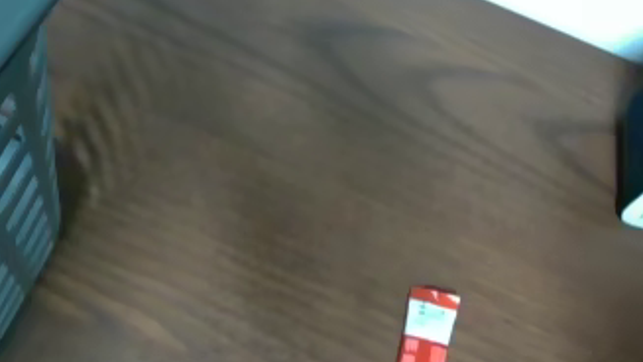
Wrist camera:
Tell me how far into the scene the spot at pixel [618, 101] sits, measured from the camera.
Roughly 53.5 centimeters from the viewpoint.
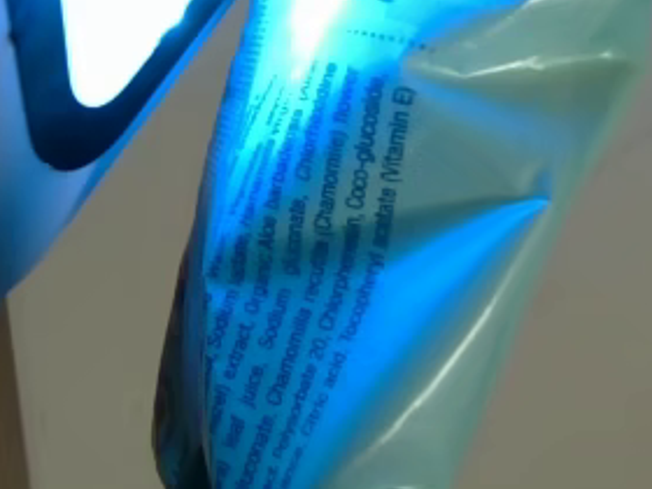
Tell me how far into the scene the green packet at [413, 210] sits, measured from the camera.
Roughly 6.8 centimeters from the viewpoint.
